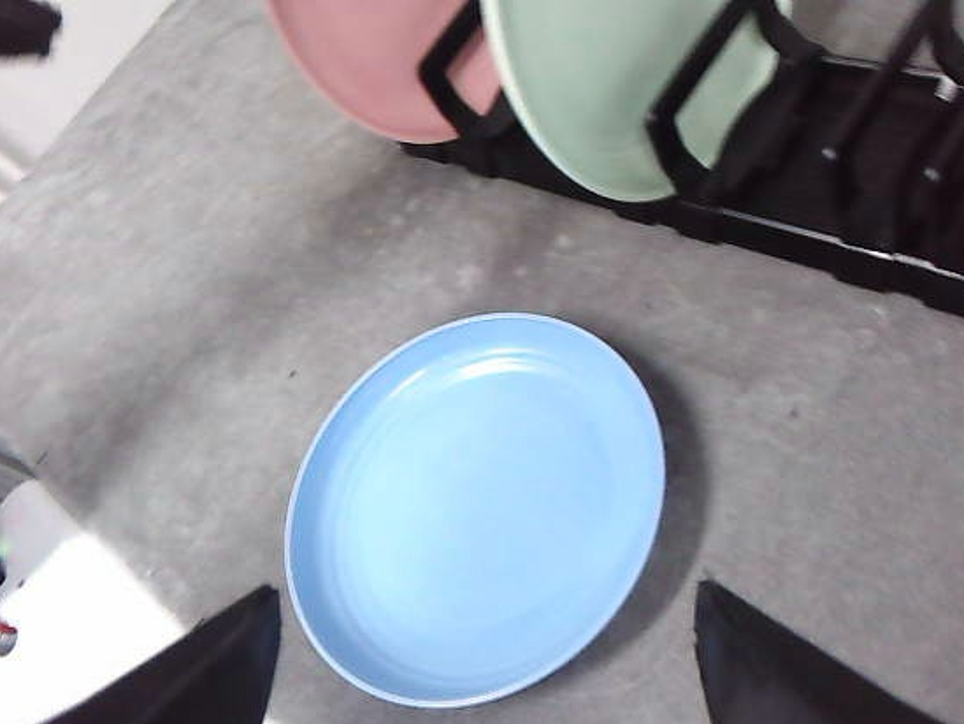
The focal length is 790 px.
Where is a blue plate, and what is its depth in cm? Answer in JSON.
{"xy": [476, 496], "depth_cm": 39.5}
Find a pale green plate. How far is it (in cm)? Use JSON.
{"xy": [585, 65], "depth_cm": 37.7}
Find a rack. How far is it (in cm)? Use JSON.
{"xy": [878, 174], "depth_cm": 37.3}
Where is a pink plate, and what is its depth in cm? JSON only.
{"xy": [359, 48], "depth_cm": 48.0}
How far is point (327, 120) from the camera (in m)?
0.614
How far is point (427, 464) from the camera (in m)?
0.416
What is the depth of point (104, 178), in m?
0.722
